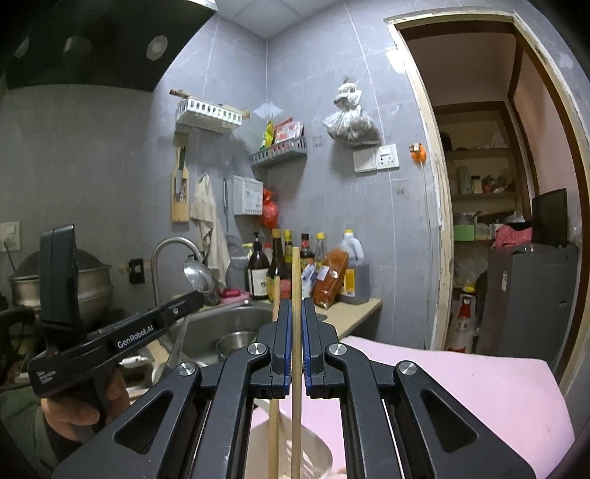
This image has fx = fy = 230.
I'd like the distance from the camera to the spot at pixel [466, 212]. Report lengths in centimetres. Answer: 142.9 centimeters
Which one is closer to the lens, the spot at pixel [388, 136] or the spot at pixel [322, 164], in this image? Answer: the spot at pixel [388, 136]
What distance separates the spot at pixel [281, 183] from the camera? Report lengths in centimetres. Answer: 99.1 centimeters
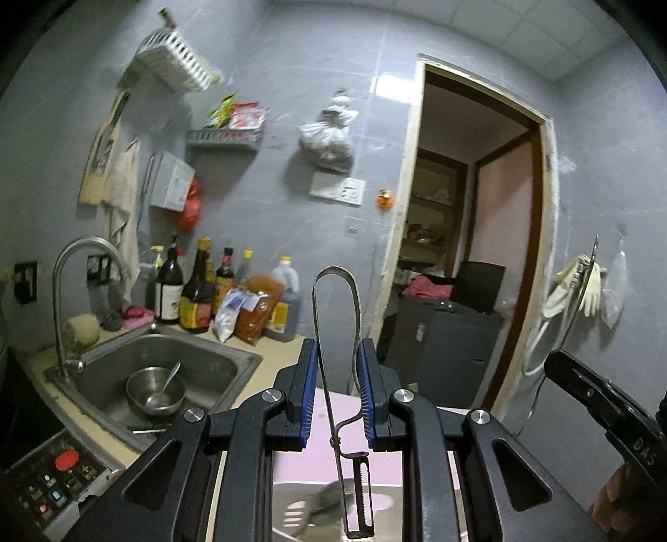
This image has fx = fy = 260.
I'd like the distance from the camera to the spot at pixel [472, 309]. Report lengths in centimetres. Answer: 136.6 centimeters
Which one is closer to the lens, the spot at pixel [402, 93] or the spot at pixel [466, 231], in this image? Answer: the spot at pixel [402, 93]
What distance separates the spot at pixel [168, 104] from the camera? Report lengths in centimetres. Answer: 48.4 centimeters
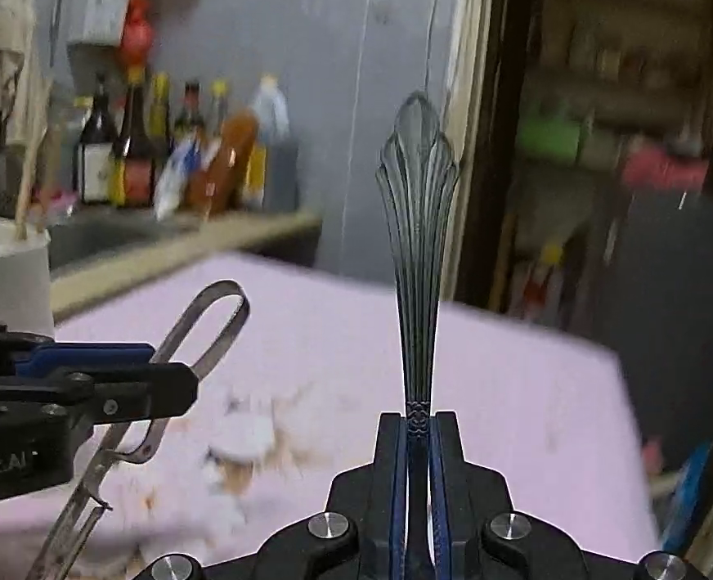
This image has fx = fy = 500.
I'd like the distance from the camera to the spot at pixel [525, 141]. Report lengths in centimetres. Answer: 174.4 centimeters
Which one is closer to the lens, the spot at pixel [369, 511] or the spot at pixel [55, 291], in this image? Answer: the spot at pixel [369, 511]
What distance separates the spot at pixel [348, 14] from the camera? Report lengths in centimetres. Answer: 78.8 centimeters
